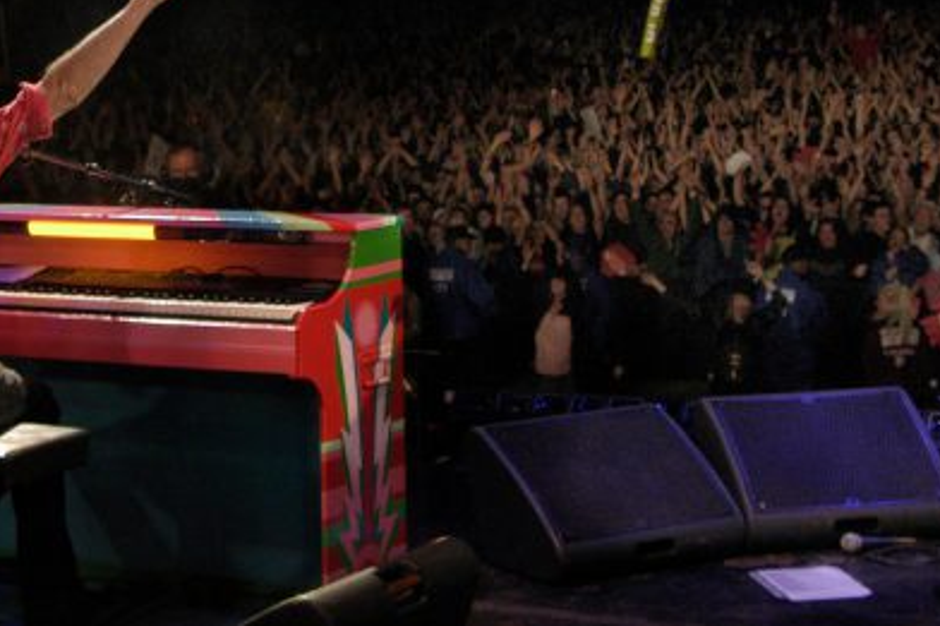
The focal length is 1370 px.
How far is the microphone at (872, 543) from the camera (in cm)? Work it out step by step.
Opposite edges: (837, 543), (916, 543)
True size across the view ≈ 25.2 cm
Size in the image = 916 − 837 = 79 px
Distance from the camera = focal length × true size ÷ size in the image = 1370 × 25.2 ÷ 79 = 437.0 cm
